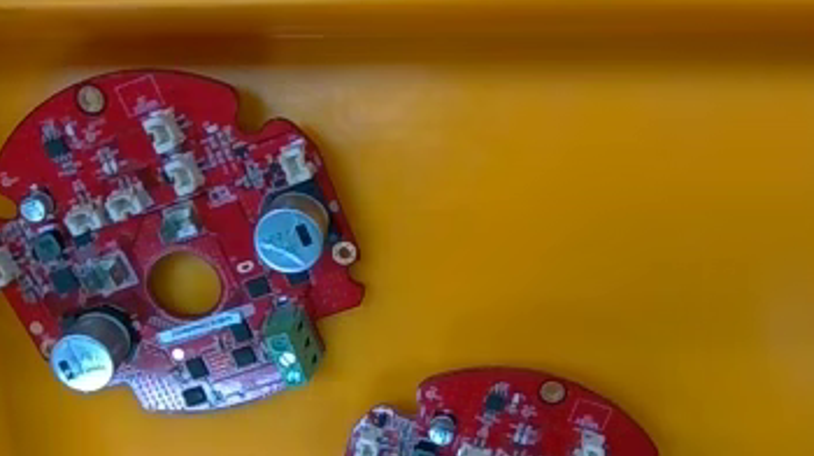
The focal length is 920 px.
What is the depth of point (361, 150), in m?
0.229
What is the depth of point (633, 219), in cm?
23.3
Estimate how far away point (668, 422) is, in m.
0.252
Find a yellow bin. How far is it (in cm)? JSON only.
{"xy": [717, 47], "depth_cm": 21.9}
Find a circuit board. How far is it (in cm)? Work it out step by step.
Location: (94, 187)
Opposite edges: (11, 216), (346, 268)
Span in the image = sqrt((346 - 11)^2 + (268 - 216)^2) = 339 px
Real span ≈ 8.5 cm
Depth = focal length * real span / span in the image = 920 * 8.5 / 339 = 23.1 cm
